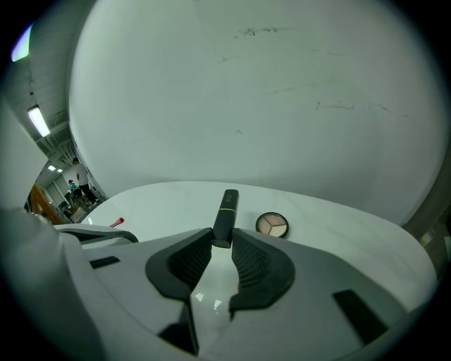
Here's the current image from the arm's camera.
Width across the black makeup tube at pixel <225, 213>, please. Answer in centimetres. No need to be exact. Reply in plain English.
Approximately 2 cm.
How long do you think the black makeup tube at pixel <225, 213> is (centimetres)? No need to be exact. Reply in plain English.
close to 7 cm
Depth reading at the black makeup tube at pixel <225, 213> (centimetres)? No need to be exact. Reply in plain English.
12 cm.
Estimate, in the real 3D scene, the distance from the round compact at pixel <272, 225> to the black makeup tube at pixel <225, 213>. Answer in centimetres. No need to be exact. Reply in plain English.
Straight line: 8 cm.
